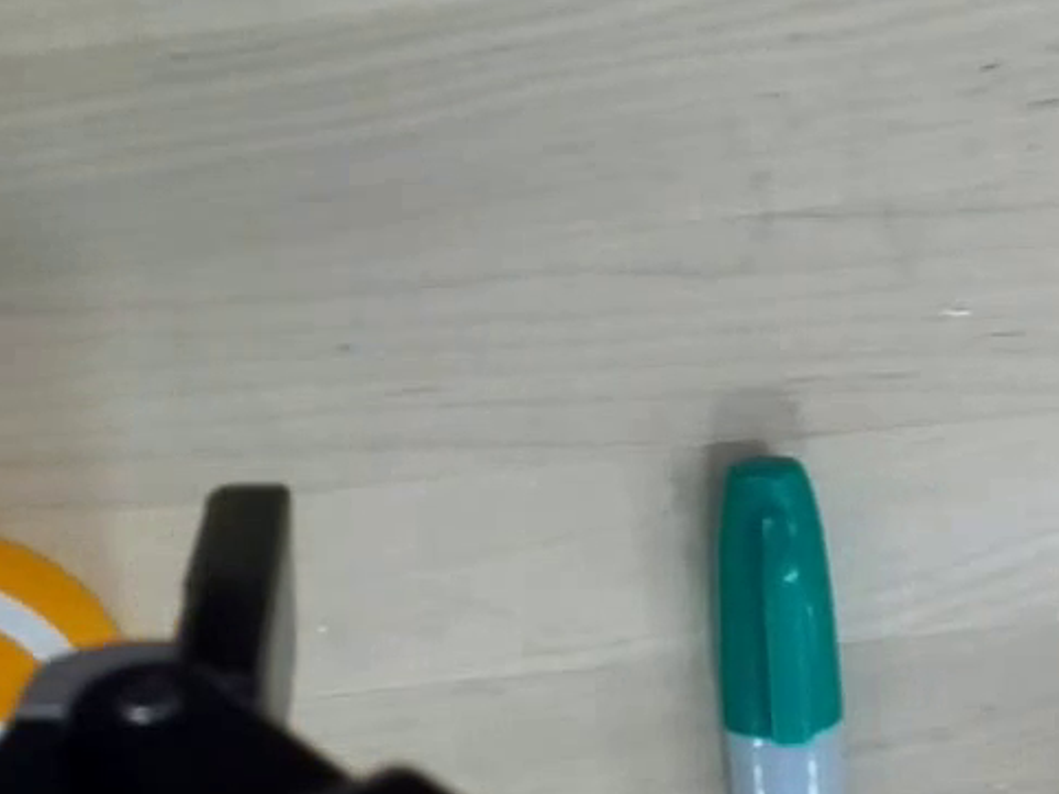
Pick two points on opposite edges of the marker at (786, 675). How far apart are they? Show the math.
Real size ≈ 2.1 cm
Endpoints: (720, 681), (838, 671)
Apparent size = √((838 - 720)² + (681 - 671)²) = 118 px
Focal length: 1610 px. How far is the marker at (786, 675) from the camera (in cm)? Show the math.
Depth = focal length × real size / apparent size = 1610 × 2.1 / 118 = 28.7 cm
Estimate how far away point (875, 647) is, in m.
0.310
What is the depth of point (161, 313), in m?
0.296
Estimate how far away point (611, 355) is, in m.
0.297
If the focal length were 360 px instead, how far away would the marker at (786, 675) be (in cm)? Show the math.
Depth = focal length × real size / apparent size = 360 × 2.1 / 118 = 6.4 cm
